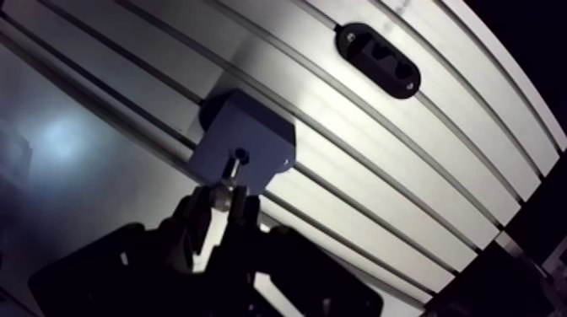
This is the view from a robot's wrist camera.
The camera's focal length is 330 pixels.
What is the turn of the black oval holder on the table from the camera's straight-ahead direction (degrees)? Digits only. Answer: 58
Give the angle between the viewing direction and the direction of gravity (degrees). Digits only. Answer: 21
